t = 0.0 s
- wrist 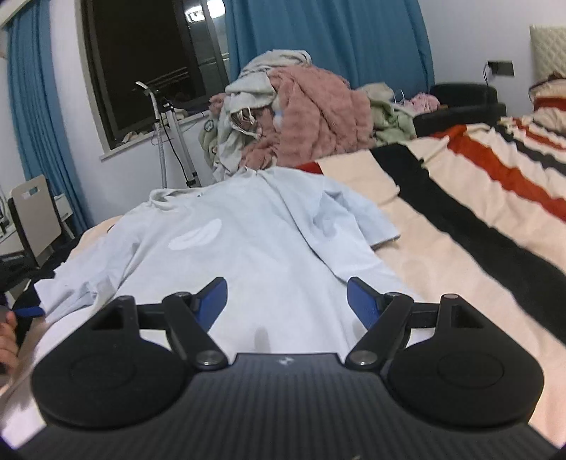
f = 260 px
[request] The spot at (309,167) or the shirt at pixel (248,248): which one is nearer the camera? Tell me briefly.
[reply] The shirt at pixel (248,248) is the nearer one.
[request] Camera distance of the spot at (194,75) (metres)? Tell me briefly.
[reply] About 1.511 metres from the camera.
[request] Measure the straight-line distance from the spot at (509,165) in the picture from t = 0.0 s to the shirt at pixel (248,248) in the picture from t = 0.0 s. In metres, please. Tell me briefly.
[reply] Around 0.538 metres, point to point.
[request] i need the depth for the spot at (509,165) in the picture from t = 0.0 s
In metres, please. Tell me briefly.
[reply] 0.392 metres from the camera.
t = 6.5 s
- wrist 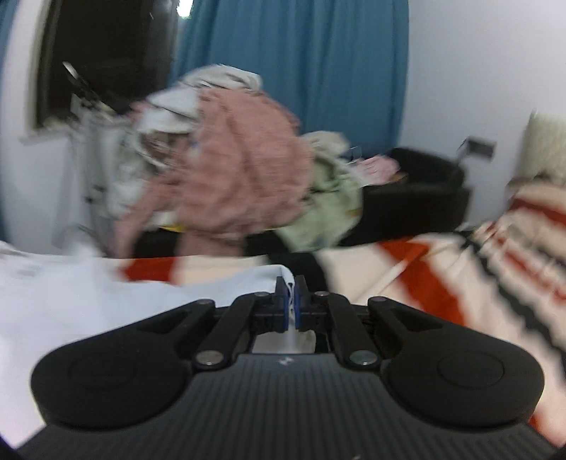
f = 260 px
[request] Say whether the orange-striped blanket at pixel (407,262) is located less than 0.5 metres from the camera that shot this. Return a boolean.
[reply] True
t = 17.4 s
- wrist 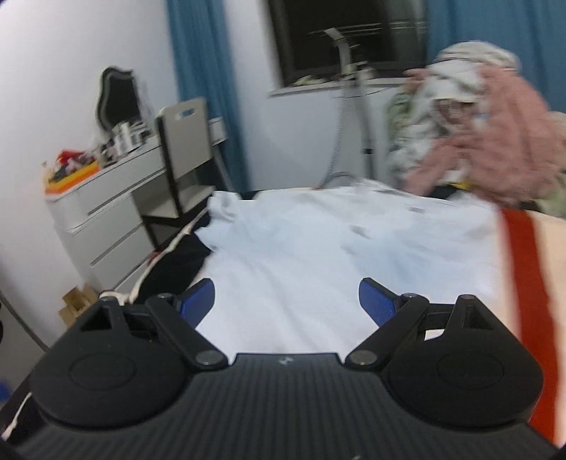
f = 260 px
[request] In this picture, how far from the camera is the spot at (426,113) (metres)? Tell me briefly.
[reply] About 0.893 metres from the camera.
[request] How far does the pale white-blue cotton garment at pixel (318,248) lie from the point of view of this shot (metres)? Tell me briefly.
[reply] 0.408 metres.
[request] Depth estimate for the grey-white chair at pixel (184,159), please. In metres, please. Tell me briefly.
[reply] That's 1.233 metres.
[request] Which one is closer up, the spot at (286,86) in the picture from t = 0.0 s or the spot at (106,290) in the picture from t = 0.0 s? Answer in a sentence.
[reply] The spot at (106,290) in the picture from t = 0.0 s is in front.
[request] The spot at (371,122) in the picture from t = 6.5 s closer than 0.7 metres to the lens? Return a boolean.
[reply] False
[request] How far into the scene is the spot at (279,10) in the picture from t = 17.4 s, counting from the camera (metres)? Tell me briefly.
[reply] Depth: 1.361 metres.
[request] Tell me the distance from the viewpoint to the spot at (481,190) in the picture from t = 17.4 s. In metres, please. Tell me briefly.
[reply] 0.762 metres from the camera.
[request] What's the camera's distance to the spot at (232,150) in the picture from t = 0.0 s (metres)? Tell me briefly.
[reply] Close to 1.170 metres.
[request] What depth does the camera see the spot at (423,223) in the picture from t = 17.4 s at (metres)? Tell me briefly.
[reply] Somewhere near 0.411 metres.
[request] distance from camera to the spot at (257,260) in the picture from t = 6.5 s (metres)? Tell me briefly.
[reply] About 0.361 metres from the camera.
